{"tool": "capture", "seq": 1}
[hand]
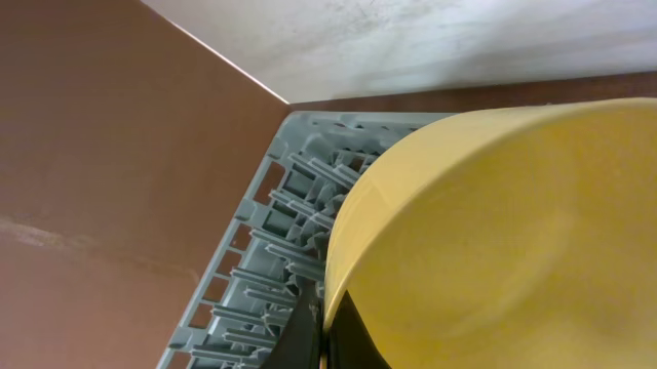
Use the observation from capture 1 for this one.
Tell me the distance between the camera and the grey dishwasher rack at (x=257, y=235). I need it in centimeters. 44.3 cm
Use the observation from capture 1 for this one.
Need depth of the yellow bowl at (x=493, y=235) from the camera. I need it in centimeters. 13.2 cm
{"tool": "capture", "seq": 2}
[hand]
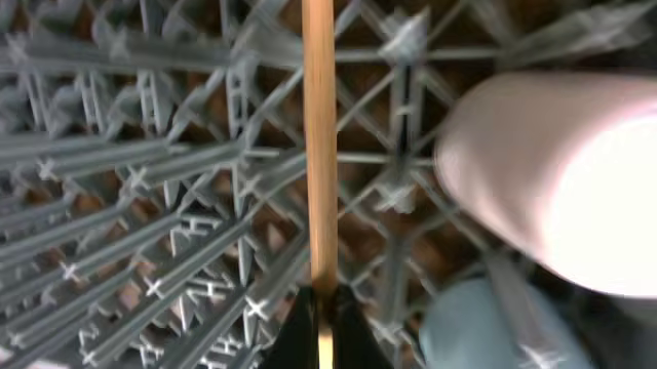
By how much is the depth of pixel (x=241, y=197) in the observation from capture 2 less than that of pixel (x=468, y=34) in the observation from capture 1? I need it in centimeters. 7.6 cm
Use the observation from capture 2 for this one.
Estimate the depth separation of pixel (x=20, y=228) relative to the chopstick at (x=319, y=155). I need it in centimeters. 16.9 cm
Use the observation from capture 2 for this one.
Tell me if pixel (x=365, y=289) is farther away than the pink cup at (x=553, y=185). Yes
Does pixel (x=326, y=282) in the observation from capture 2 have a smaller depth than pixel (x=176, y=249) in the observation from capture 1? Yes
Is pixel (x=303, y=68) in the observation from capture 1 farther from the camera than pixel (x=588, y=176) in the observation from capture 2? Yes
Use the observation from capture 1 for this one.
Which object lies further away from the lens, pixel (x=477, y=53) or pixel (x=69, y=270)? Pixel (x=69, y=270)
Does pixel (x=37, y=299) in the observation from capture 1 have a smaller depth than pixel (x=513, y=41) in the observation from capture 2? No
